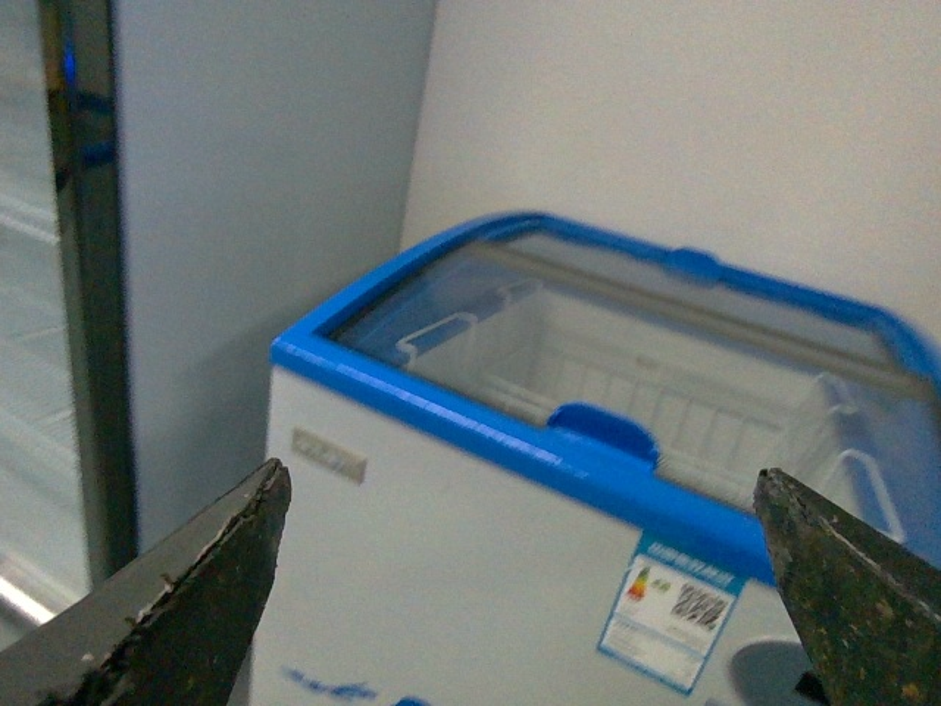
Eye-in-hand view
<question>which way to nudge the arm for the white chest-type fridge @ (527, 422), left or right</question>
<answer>right</answer>
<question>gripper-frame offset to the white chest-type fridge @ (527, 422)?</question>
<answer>3.1 cm to the right / 17.3 cm down / 25.7 cm forward</answer>
